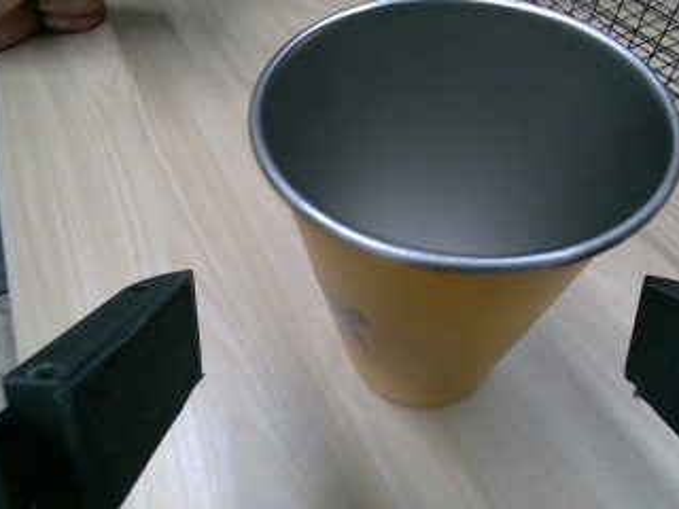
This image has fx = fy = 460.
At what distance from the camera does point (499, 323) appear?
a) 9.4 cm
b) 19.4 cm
a
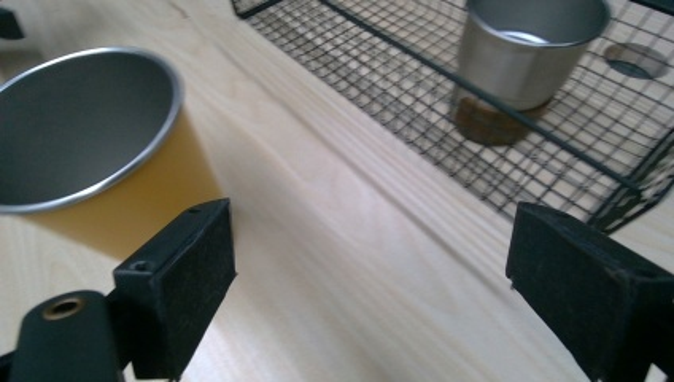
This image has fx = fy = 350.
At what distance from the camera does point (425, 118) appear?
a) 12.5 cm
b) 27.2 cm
b
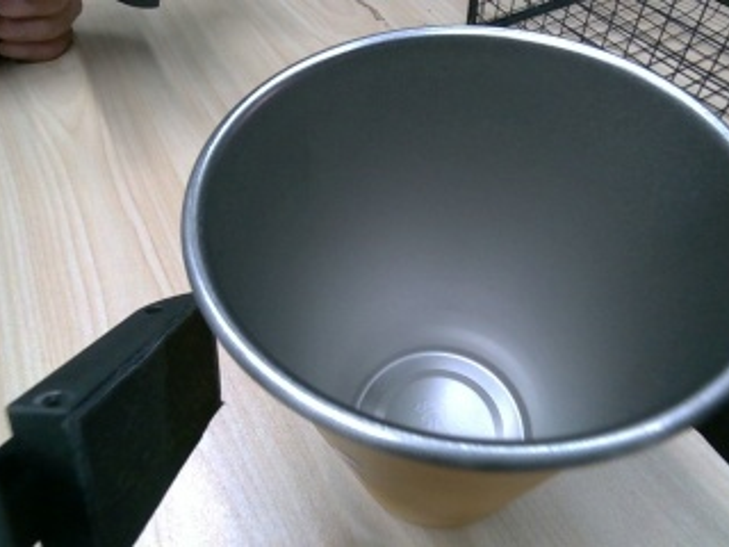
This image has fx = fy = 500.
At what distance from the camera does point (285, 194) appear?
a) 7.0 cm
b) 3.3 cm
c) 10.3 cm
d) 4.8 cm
c
